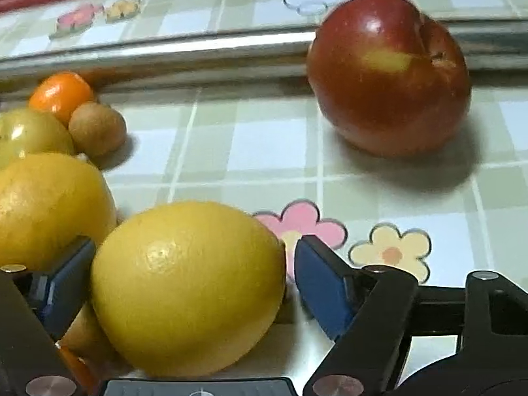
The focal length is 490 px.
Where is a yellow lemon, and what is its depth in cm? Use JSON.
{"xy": [187, 280], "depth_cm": 11.6}
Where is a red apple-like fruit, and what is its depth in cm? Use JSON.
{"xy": [387, 73], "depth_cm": 16.2}
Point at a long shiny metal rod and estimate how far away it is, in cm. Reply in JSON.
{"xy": [492, 44], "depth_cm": 20.2}
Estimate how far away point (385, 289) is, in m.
0.086
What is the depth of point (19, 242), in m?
0.160
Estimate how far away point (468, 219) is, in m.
0.166
